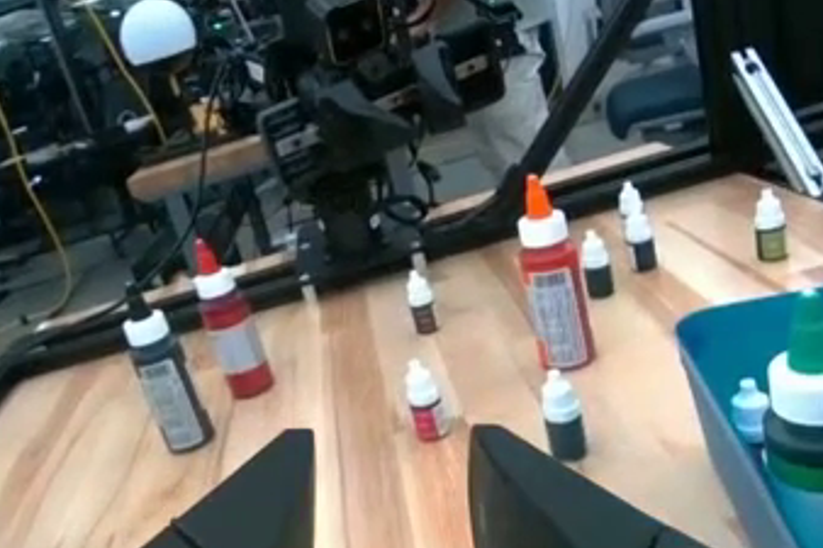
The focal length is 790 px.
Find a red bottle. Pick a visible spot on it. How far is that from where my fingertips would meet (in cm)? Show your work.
Where the fingertips would meet: pixel (399, 467), depth ≈ 11.0 cm
Red bottle: pixel (549, 252), depth ≈ 46.2 cm
Forward = object depth - fingertip depth = 46.2 - 11.0 = 35.2 cm
Right of the fingertips ≈ 12.1 cm
Down from the fingertips ≈ -6.4 cm
Straight-line distance = √(forward² + right² + down²) = √(35.2² + 12.1² + (-6.4)²) = 37.8 cm
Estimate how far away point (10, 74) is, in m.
3.606
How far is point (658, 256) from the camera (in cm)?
60.4
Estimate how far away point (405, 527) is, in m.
0.396
